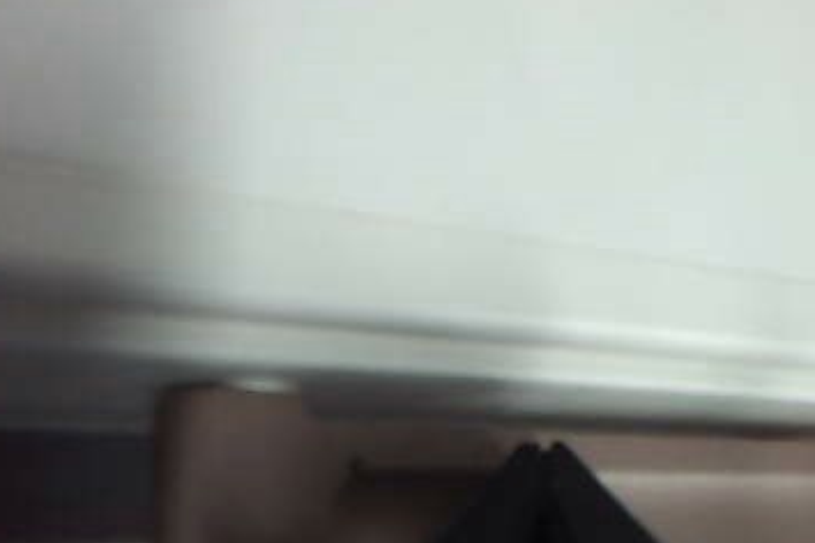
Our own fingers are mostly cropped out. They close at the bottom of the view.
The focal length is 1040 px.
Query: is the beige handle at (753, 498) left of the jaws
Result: Nope
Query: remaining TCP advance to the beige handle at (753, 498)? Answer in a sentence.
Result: For the fingertips to be even with the beige handle at (753, 498), the arm must advance 0.024 meters.
